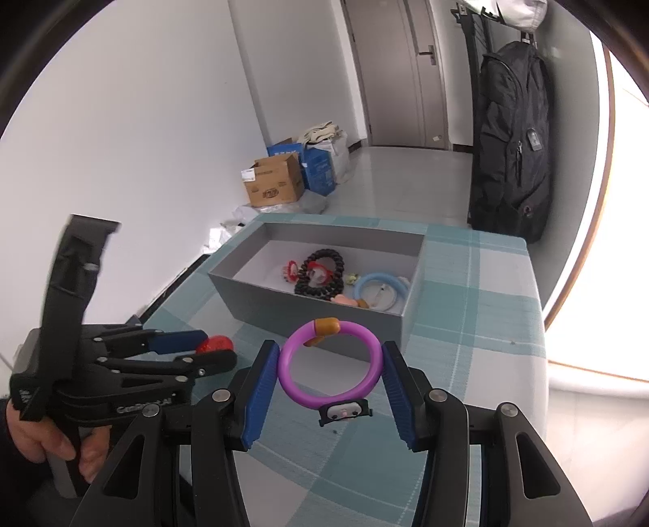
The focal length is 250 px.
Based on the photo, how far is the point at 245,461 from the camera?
0.138m

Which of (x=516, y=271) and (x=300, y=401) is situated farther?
(x=516, y=271)

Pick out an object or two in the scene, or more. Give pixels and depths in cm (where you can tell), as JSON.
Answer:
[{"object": "black backpack", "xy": [513, 138], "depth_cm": 27.8}, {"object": "purple bracelet", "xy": [329, 367]}]

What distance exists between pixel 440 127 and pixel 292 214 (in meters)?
2.262

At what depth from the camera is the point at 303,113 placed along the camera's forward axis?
1495 mm

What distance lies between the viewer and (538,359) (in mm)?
147

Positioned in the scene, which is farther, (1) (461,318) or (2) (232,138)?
(2) (232,138)

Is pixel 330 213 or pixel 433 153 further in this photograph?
pixel 433 153

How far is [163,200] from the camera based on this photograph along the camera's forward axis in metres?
0.860

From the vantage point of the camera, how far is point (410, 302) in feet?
0.526

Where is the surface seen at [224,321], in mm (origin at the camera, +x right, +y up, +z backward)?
(-115, -43, -252)

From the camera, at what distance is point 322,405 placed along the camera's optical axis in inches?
3.82

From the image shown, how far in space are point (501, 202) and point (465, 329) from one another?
33.4 cm

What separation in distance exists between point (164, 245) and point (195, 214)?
213 millimetres

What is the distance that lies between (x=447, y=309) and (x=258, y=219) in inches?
13.82

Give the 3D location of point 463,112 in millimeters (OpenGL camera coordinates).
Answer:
(1202, 1539, -1646)

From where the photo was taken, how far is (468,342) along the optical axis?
7.14 inches

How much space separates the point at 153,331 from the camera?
171 millimetres
